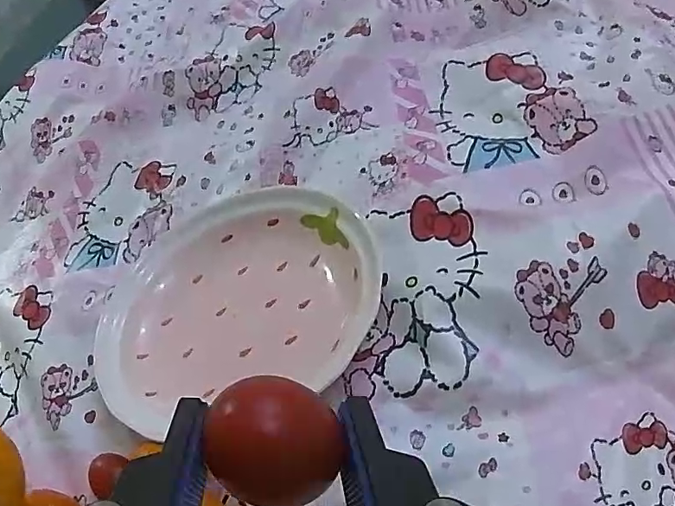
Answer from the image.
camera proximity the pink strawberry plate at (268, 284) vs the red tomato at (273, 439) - The red tomato
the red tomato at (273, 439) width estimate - 29 mm
